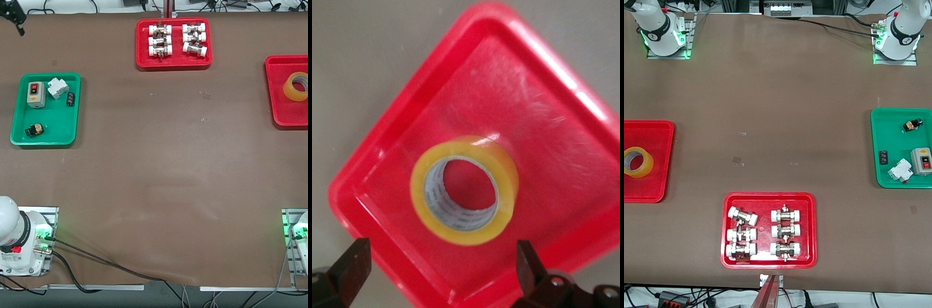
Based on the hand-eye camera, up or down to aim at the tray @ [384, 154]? up
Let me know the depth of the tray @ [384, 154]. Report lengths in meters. approx. 0.329 metres
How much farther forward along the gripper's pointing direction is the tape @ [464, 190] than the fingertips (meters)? approx. 0.144 metres
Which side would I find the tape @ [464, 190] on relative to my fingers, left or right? right
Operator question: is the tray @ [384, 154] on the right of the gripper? no
